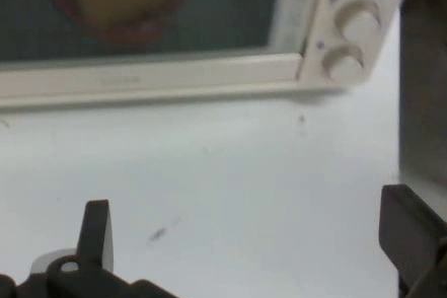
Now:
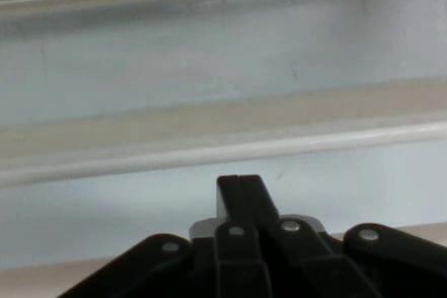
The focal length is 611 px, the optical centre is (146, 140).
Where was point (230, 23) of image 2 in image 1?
[173, 126]
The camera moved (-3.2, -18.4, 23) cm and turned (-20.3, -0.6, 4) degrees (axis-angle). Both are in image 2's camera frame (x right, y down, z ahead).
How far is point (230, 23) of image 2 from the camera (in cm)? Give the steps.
Match in image 1: (173, 126)
Lens distortion: small
With the camera's turn undone = (173, 126) rotated by (20.3, 0.6, -4) degrees = (173, -104)
Disparity in y = -104 - 23 = -127 px
Pixels from centre = -104 - 140 = -244 px
Depth = (focal length * move down - pixels from centre * move ahead) / disparity = (611 * (-18.4) - (-244) * 23) / (-127) = (-11242.4 - (-5612)) / (-127) = -5630.4 / (-127) = 44.3 cm
